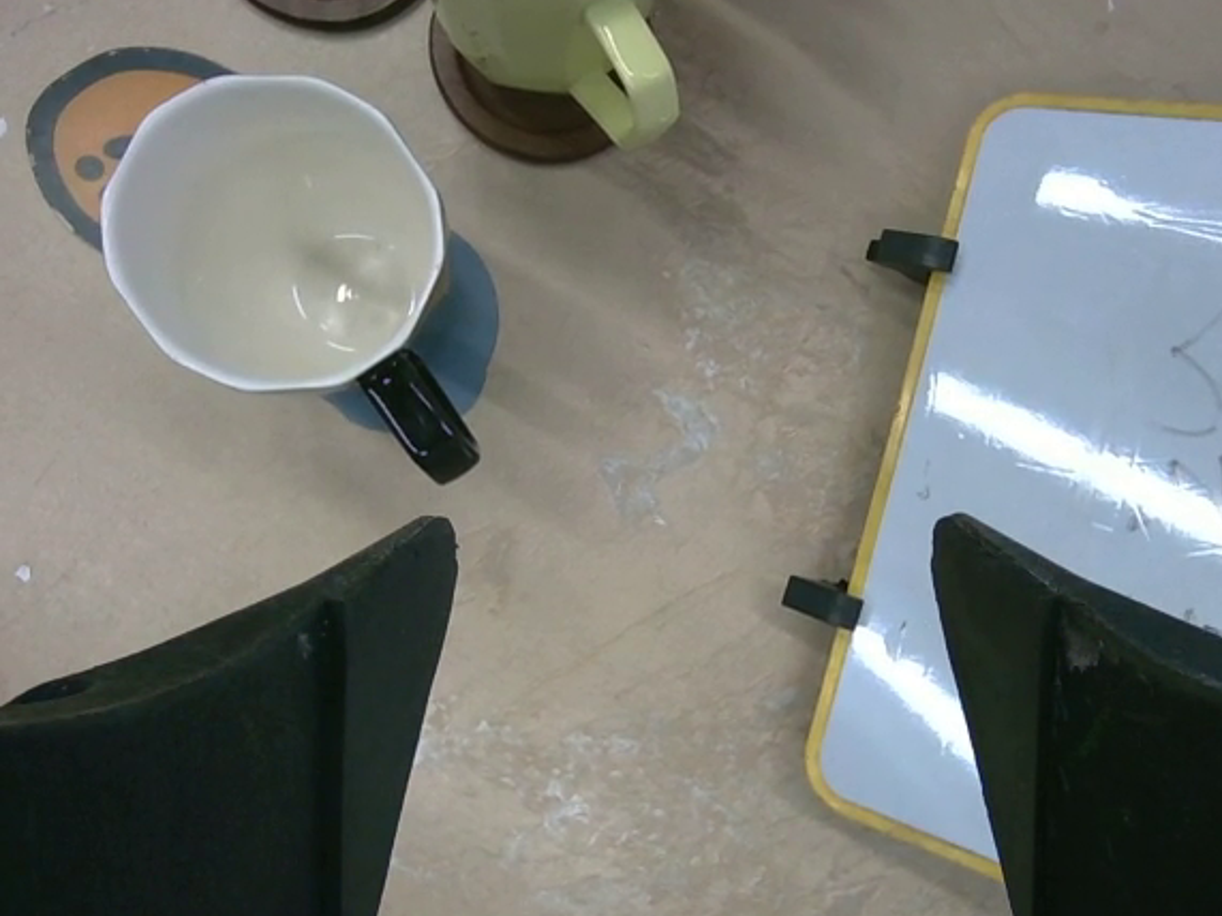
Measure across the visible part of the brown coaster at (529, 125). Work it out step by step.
Actual span ≈ 7.1 cm
Opposite edges: (431, 62), (587, 155)
Apparent span = √((587 - 431)² + (155 - 62)²) = 182 px
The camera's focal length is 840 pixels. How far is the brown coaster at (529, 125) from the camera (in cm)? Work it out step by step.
Distance = focal length · actual span / apparent span = 840 · 7.1 / 182 = 32.8 cm
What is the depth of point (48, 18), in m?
0.31
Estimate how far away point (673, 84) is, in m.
0.25
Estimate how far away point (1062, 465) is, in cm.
31.7
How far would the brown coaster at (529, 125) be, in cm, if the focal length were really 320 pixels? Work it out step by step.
Distance = focal length · actual span / apparent span = 320 · 7.1 / 182 = 12.5 cm
